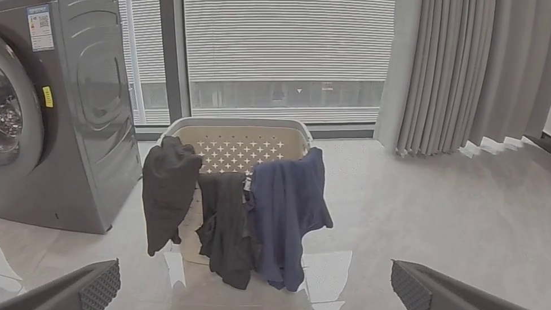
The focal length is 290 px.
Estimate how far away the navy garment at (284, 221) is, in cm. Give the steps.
Physical size ≈ 18.6 cm
Endpoints: (250, 227), (330, 215)
Size in pixels = √((330 - 250)² + (227 - 215)²) = 81 px
Distance = focal length × physical size / size in pixels = 290 × 18.6 / 81 = 66.6 cm
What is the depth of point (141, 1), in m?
1.294
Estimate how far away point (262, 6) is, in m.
1.336
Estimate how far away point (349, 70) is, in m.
1.447
